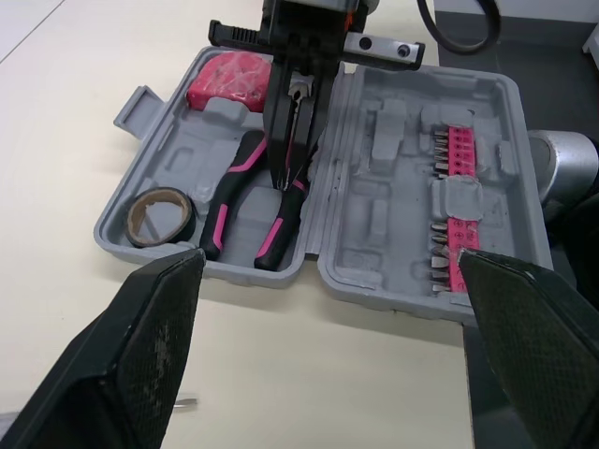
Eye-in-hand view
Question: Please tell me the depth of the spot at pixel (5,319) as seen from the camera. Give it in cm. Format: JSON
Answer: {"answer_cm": 20}

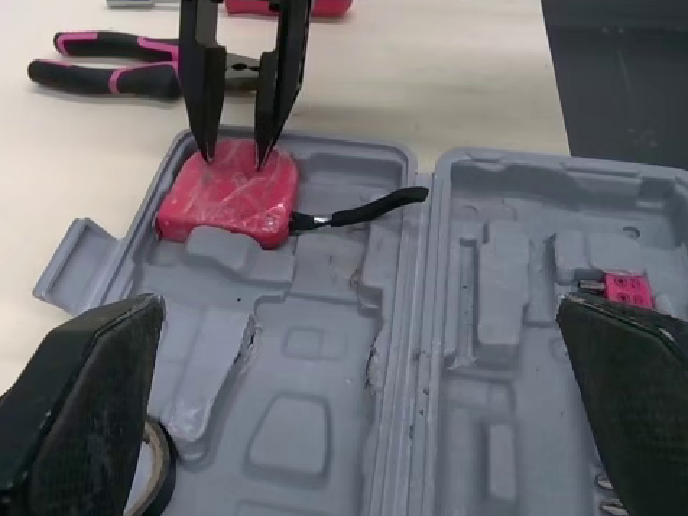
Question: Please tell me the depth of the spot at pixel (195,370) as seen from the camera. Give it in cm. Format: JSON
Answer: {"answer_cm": 21}

